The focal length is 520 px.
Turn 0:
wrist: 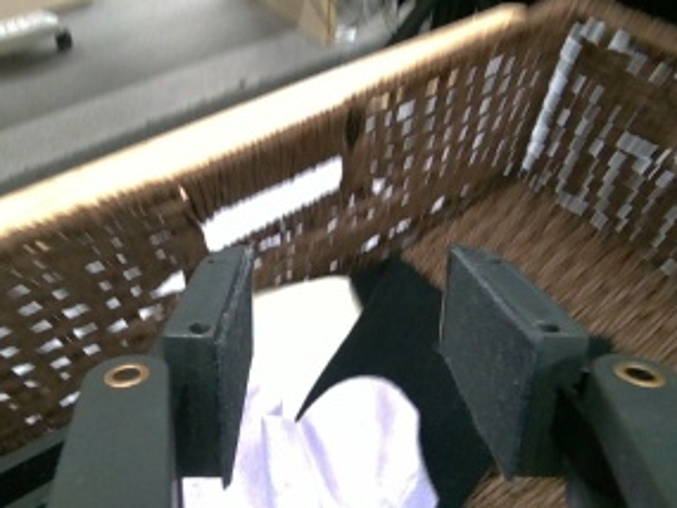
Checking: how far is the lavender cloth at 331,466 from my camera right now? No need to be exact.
21 cm
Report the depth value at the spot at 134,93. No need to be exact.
148 cm
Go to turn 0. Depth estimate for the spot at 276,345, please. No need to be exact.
25 cm
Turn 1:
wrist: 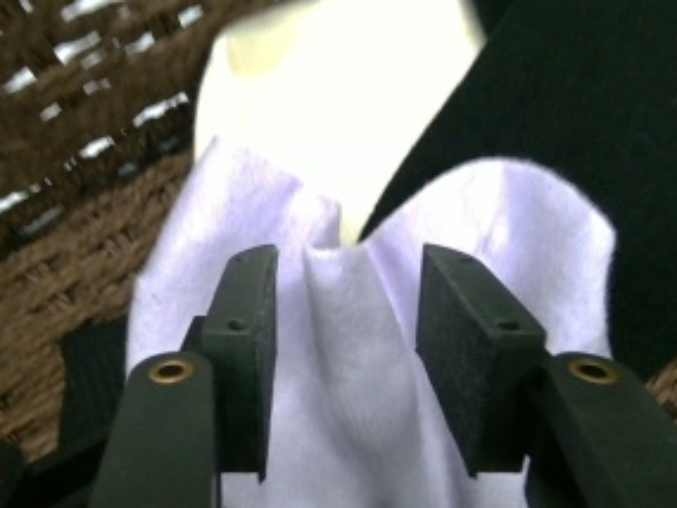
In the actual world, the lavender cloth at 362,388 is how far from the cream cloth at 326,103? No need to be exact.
7 cm
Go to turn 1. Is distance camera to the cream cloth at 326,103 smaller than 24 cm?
yep
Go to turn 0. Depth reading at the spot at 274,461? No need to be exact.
19 cm
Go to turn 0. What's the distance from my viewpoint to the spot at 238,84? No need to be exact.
153 cm
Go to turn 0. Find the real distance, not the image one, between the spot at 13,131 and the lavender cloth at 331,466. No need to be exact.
152 cm
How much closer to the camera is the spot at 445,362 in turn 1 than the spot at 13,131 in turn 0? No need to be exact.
127 cm
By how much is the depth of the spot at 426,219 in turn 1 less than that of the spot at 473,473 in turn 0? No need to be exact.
9 cm
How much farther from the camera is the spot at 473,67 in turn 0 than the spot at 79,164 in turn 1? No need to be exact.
12 cm
